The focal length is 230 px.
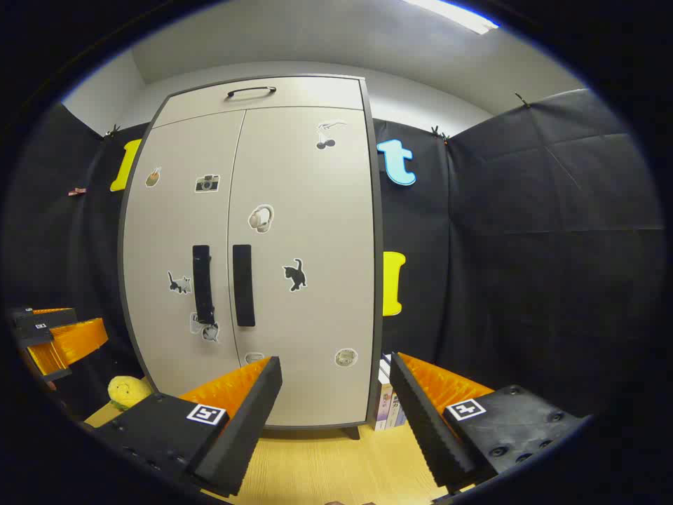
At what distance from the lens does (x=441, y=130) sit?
1078 millimetres

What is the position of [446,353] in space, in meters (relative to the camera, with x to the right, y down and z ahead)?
(0.577, 0.585, 0.954)

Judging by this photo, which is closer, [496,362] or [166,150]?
[166,150]

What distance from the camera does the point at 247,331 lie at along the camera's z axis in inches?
13.93

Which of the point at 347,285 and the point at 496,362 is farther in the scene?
the point at 496,362

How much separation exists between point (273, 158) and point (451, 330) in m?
1.104

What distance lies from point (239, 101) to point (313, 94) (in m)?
0.167

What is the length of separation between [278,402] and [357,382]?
17.6 centimetres

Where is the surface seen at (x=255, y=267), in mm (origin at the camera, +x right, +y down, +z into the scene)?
(-136, 28, 358)

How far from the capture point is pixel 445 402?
0.247ft

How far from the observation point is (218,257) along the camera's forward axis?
0.348 meters

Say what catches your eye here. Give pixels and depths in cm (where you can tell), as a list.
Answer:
- yellow soft toy (127, 391)
- tall pale shoe cabinet (302, 210): 37.2 cm

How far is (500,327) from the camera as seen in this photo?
2.345 ft

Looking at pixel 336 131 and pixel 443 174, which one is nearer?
pixel 336 131

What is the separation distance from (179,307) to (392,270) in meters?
0.831

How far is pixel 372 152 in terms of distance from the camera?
391 millimetres

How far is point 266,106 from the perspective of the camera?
1.195ft

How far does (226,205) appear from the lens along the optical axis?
0.352 metres
